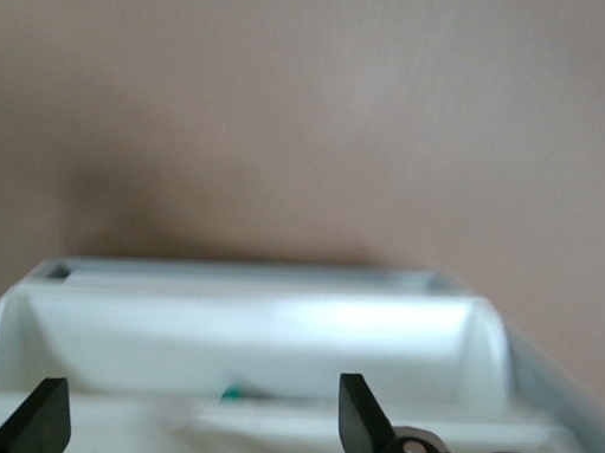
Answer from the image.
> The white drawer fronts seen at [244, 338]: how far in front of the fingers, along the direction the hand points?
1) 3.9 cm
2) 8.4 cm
2)
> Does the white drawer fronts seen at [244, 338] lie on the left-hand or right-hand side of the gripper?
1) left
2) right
2)
